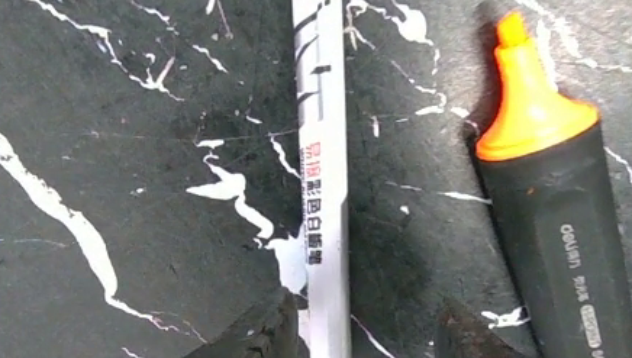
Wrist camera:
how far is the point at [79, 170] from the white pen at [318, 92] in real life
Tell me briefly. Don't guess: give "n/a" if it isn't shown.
It comes to 60 mm.
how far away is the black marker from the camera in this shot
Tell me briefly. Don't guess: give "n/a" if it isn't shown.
It's 138 mm away.
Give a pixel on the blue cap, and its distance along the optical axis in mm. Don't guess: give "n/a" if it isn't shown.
n/a
